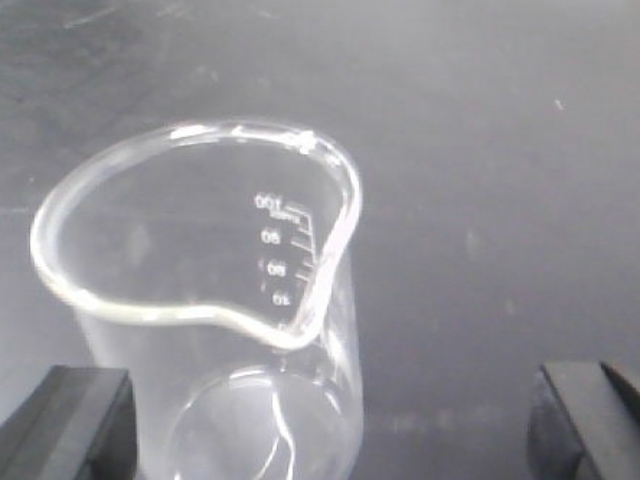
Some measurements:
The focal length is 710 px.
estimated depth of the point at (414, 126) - 28.4 centimeters
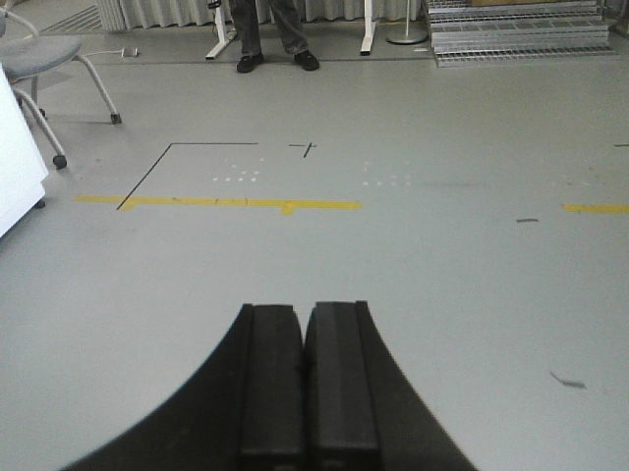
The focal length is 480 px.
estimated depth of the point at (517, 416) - 104.2 centimeters
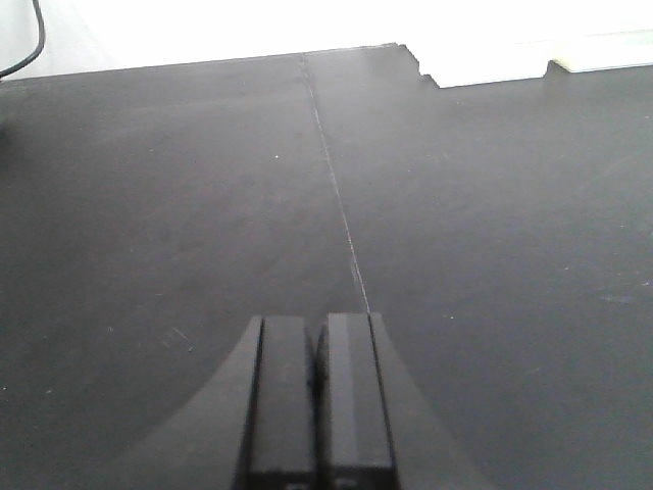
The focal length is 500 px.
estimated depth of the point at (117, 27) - 73.1 centimeters
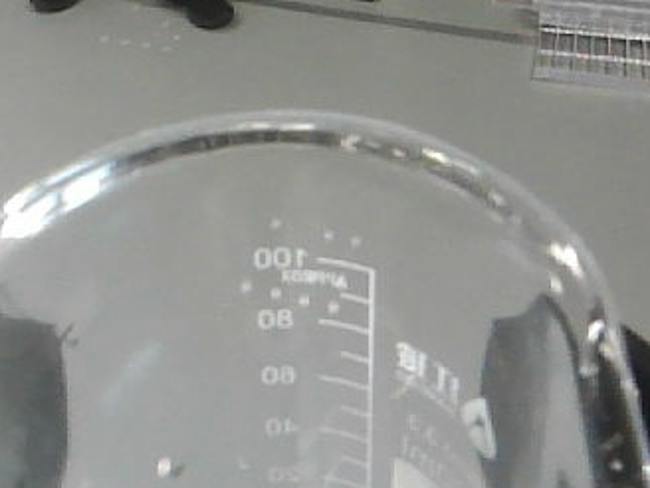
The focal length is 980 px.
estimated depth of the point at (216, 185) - 12.8 centimeters
